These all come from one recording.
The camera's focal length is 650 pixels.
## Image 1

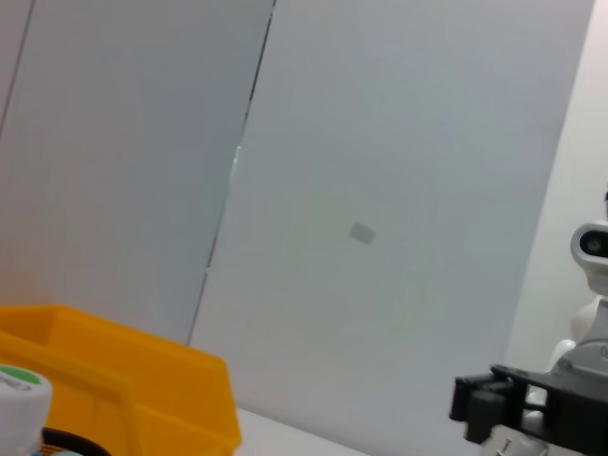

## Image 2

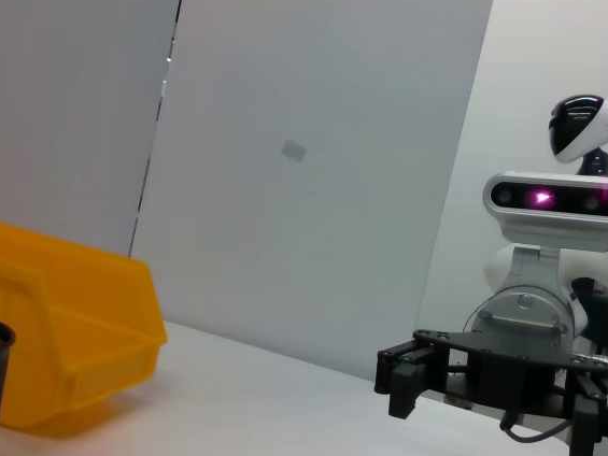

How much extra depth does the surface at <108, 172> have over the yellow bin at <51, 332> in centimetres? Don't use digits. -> Thirty-eight centimetres.
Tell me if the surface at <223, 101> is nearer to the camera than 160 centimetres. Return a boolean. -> True
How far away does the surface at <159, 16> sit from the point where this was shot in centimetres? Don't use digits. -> Eighty-five centimetres.
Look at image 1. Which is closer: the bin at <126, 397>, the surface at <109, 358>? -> The bin at <126, 397>.
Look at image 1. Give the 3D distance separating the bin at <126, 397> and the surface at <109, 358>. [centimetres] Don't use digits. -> Seventeen centimetres.
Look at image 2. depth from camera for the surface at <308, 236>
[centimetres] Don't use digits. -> Eighty-five centimetres.
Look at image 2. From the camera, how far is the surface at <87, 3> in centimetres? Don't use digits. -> Seventy-one centimetres.
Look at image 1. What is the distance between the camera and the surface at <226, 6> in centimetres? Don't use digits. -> Seventy-eight centimetres.
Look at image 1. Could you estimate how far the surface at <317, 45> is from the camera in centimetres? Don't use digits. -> Eighty-seven centimetres.
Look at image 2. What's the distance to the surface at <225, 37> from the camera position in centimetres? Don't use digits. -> Eighty-seven centimetres.
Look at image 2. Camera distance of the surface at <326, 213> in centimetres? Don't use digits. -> Eighty-five centimetres.
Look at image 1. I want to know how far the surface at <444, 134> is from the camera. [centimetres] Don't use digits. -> Eighty-two centimetres.
